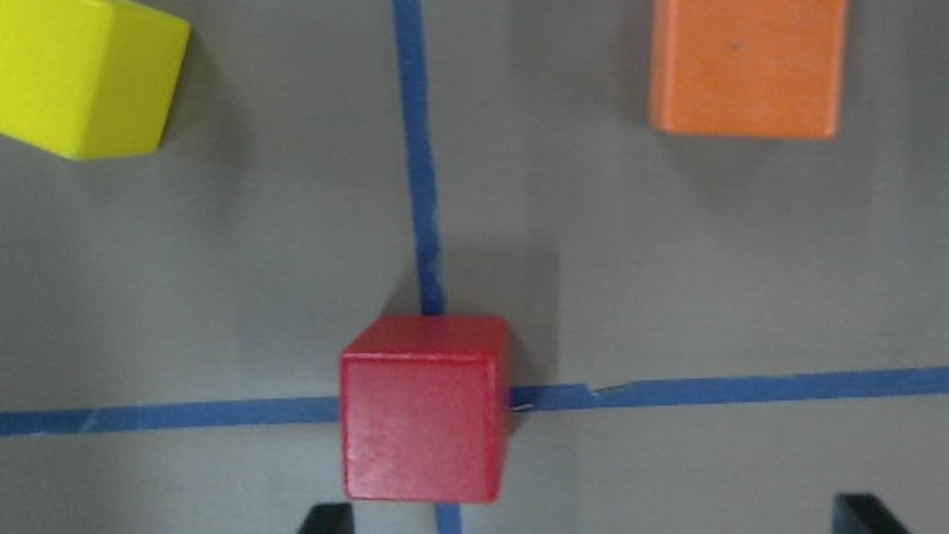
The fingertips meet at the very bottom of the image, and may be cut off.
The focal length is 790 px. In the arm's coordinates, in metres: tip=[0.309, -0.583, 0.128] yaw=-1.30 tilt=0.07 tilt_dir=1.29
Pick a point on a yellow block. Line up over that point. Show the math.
Yellow block: pixel (81, 59)
Going straight down, the gripper lands at: (584, 363)
Gap right in the picture ≈ -0.148 m
Gap up in the picture ≈ 0.107 m
Picture right, in the arm's axes = (cos(yaw), sin(yaw)) = (cos(-1.30), sin(-1.30)) = (0.267, -0.964)
Picture up, in the arm's axes = (-sin(yaw), cos(yaw)) = (0.964, 0.267)
Move = gap right * picture right + gap up * picture up = -0.148 * (0.267, -0.964) + 0.107 * (0.964, 0.267) = (0.064, 0.171) m
New position = tip + move = (0.309, -0.583) + (0.064, 0.171) = (0.373, -0.412) m
Distance to move = sqrt(0.064^2 + 0.171^2) = 0.183 m
Lined up before the move (within 0.02 m)? 0.183 >= 0.02, so no
